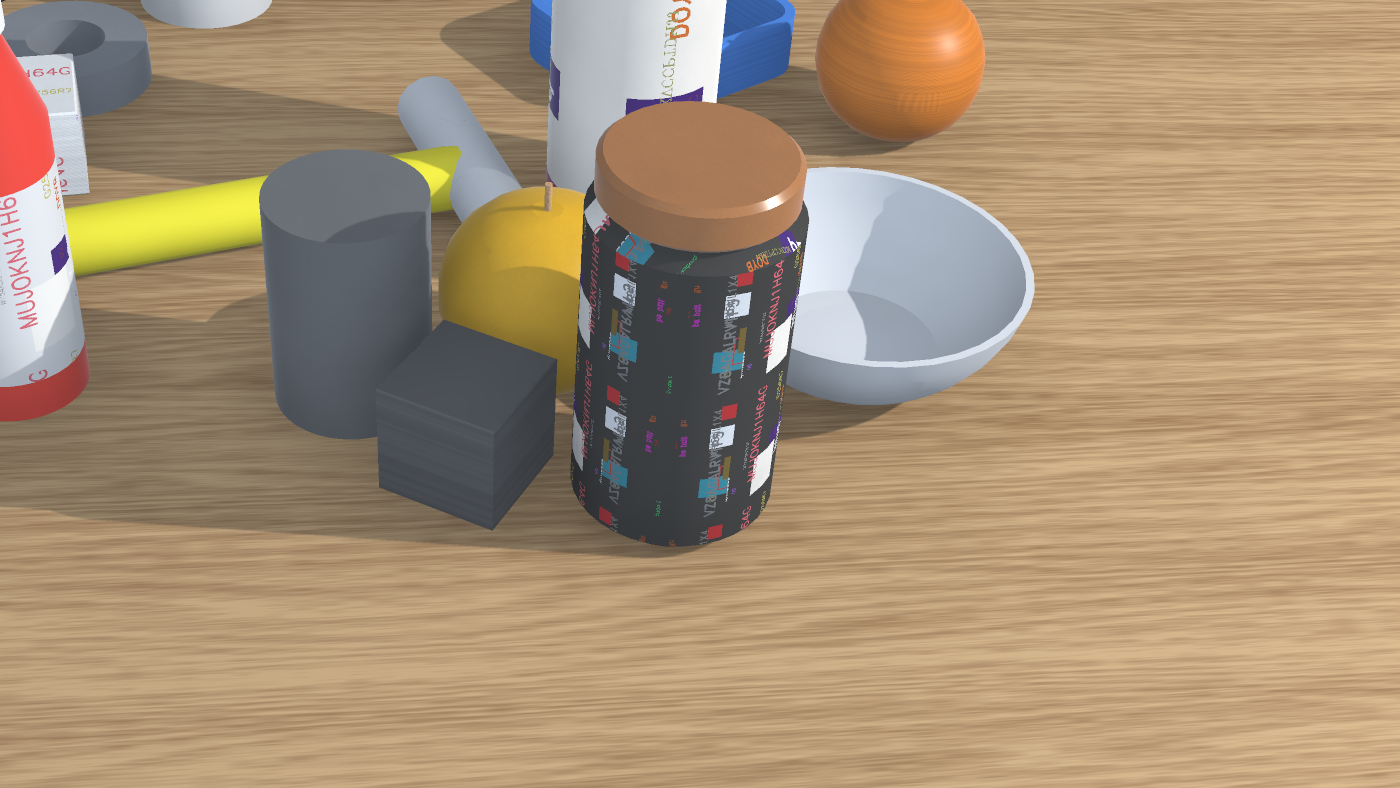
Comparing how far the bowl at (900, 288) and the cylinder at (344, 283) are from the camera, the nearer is the cylinder.
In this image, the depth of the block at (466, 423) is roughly 57.7 cm.
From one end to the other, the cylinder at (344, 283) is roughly 9.7 cm.
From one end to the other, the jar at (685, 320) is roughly 14.0 cm.
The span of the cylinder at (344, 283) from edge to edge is 5.3 cm.
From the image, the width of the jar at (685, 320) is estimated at 6.4 cm.
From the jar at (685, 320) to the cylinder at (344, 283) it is 12.1 cm.
